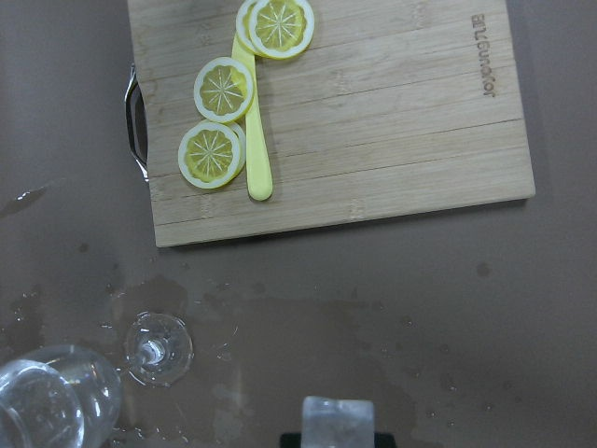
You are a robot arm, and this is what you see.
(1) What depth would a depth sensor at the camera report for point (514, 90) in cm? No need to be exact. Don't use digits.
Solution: Thirty-five centimetres.
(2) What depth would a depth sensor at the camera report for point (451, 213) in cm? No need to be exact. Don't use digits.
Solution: Thirty-seven centimetres.
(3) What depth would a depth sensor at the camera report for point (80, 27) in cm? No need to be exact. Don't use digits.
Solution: Forty-three centimetres.
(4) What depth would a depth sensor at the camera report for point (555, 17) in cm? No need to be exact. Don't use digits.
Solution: Thirty-six centimetres.
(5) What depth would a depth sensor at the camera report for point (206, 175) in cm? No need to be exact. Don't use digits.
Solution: Thirty-eight centimetres.
